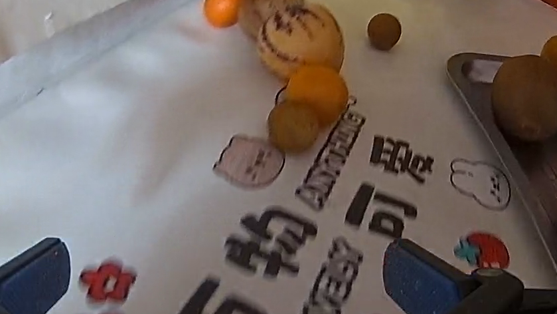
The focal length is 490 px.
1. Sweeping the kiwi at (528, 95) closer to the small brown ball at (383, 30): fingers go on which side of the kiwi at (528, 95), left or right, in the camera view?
Right.
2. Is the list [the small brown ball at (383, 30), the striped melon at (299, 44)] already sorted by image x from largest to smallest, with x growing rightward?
Yes.
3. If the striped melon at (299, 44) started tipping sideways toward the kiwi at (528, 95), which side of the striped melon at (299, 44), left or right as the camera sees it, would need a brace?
Right.
